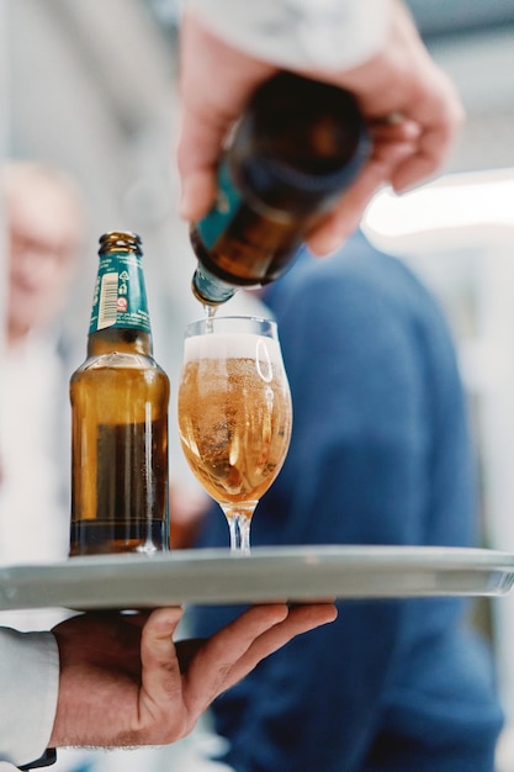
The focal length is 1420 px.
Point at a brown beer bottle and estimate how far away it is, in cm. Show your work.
Pixel: (120, 417)
Edge pixels: (120, 232), (120, 550)
Span in the image = 550 - 232 = 318 px
True span ~ 20.4 cm
Distance from the camera = focal length * true span / span in the image = 1420 * 20.4 / 318 = 91.1 cm
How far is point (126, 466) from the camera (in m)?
0.896
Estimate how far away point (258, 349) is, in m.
0.942
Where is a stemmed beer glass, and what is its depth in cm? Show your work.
Pixel: (233, 413)
Edge pixels: (231, 317), (243, 551)
Span in the image = sqrt((243 - 231)**2 + (551 - 317)**2) = 234 px
True span ~ 15.2 cm
Distance from the camera = focal length * true span / span in the image = 1420 * 15.2 / 234 = 92.2 cm
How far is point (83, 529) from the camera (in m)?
0.887
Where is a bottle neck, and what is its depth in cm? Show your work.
Pixel: (120, 305)
Edge pixels: (120, 249), (120, 349)
Span in the image = 349 - 249 = 100 px
True span ~ 6.4 cm
Distance from the camera = focal length * true span / span in the image = 1420 * 6.4 / 100 = 90.9 cm
